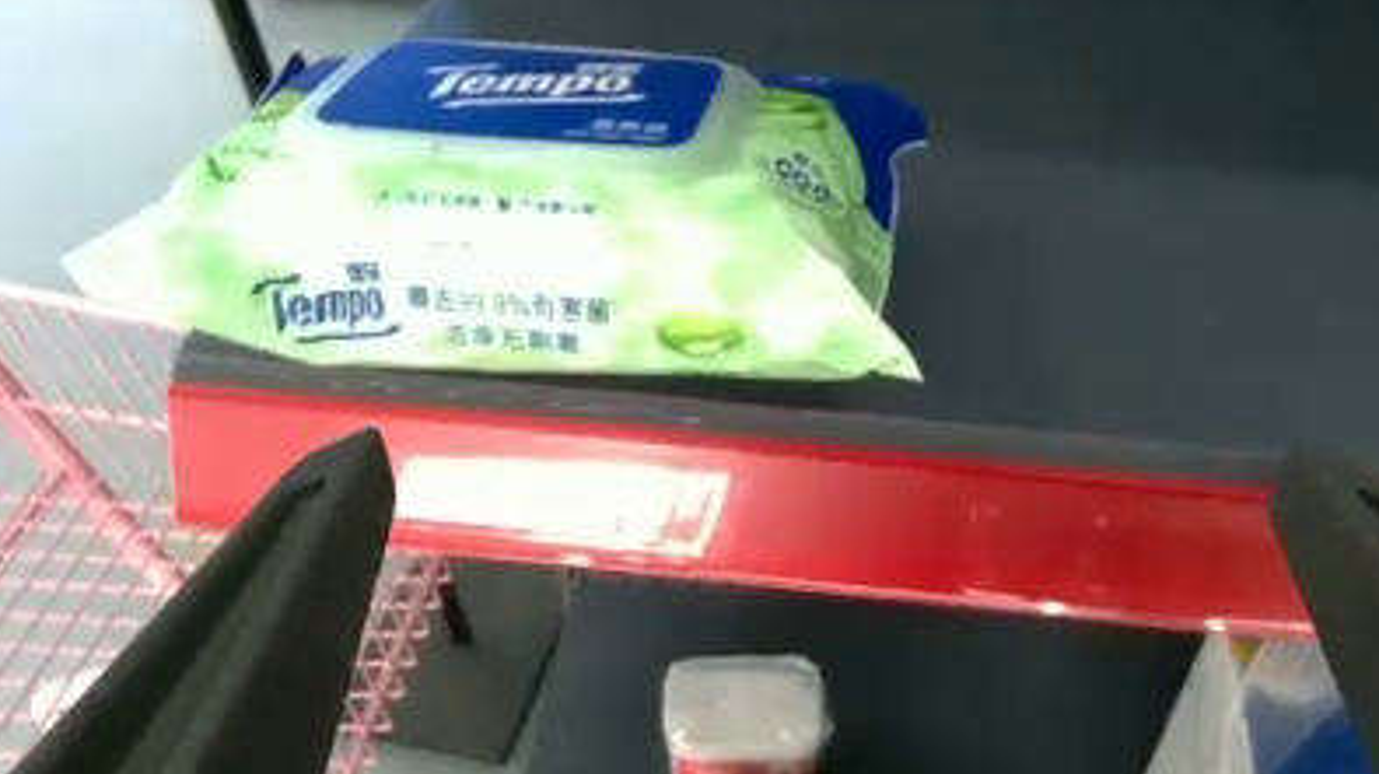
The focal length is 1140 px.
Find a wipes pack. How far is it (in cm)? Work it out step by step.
Pixel: (481, 208)
Opposite edges: (164, 196), (892, 217)
Apparent size = √((892 − 164)² + (217 − 196)²) = 728 px
True size ≈ 19.0 cm
Depth = focal length × true size ÷ apparent size = 1140 × 19.0 ÷ 728 = 29.8 cm
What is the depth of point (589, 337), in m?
0.276
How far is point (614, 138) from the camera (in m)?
0.274
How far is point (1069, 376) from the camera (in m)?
0.331
